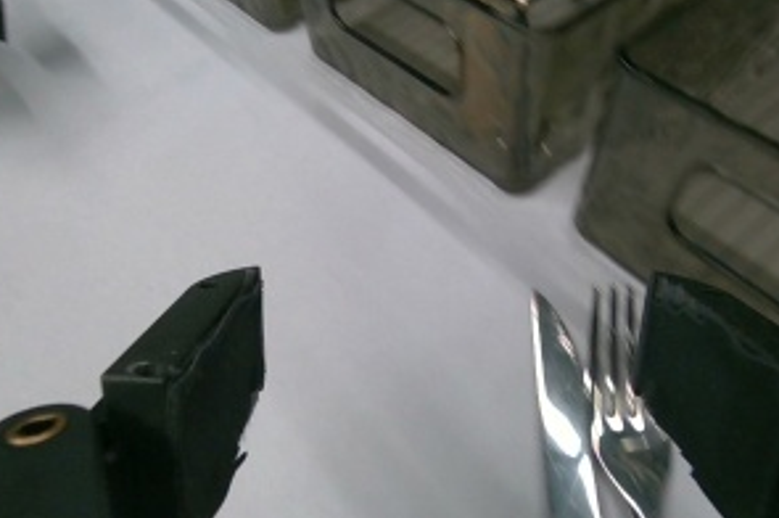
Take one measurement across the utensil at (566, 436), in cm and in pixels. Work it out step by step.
Actual span ≈ 1.4 cm
Endpoints: (544, 438), (589, 434)
Span in pixels = √((589 − 544)² + (438 − 434)²) = 45 px
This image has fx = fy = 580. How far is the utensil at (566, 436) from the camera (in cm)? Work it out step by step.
Distance from the camera = focal length × actual span ÷ span in pixels = 580 × 1.4 ÷ 45 = 18.0 cm
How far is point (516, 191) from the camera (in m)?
0.233
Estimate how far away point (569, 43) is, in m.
0.181
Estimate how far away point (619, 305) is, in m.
0.201
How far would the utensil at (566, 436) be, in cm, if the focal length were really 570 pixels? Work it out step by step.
Distance from the camera = focal length × actual span ÷ span in pixels = 570 × 1.4 ÷ 45 = 17.7 cm
